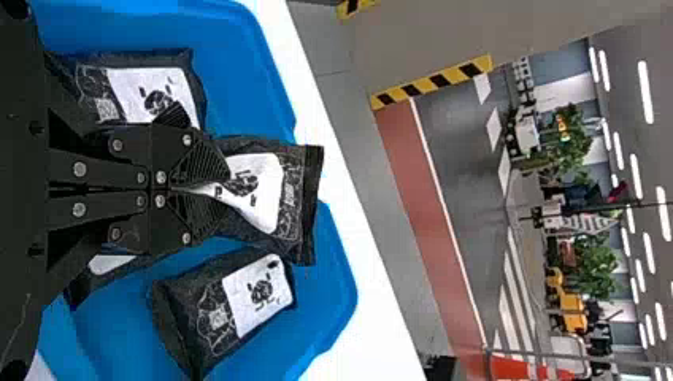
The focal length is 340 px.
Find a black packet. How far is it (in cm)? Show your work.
Position in the image: (216, 304)
Edges: (197, 268), (251, 337)
Apparent size = sqrt((251 - 197)**2 + (337 - 268)**2) = 88 px
Real size ~ 7.7 cm
Distance from the camera = focal length * real size / apparent size = 340 * 7.7 / 88 = 29.8 cm
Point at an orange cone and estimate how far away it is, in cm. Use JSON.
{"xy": [505, 367], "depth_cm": 354.8}
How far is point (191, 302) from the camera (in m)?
0.267
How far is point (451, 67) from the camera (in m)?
2.057
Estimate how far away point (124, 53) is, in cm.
27.2
